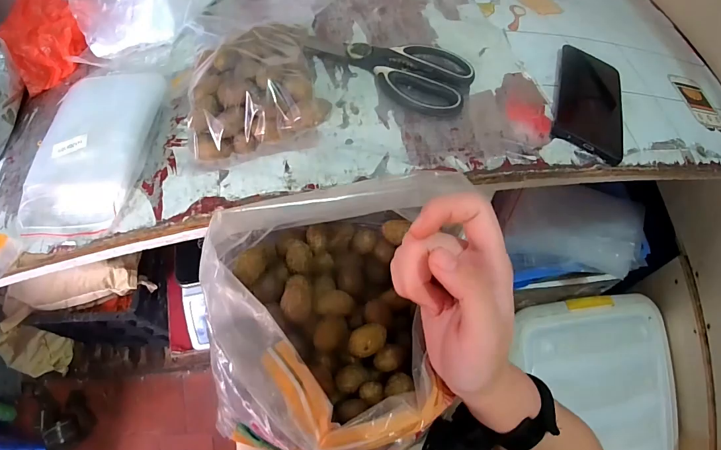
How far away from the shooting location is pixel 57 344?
2.842 feet

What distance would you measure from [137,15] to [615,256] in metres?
0.798

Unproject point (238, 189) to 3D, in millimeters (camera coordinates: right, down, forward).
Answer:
(-98, -31, 319)

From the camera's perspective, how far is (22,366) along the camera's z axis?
2.627 ft

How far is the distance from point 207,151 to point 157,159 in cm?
7.4

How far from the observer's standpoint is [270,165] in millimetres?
329

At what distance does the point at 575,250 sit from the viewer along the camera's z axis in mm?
661

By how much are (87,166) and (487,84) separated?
38.3 cm

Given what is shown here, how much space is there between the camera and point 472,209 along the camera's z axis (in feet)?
0.676

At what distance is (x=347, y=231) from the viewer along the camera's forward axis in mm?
347

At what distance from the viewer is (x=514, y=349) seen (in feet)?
2.163

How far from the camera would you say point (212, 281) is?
0.245 metres

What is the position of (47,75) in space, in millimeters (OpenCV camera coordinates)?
(-412, -234, 413)

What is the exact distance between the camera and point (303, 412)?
232mm

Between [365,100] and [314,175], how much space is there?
97mm

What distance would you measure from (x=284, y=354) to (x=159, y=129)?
0.818 feet

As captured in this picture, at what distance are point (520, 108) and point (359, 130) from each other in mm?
163

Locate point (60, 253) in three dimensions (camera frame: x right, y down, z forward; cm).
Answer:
(-26.8, 1.5, 29.3)
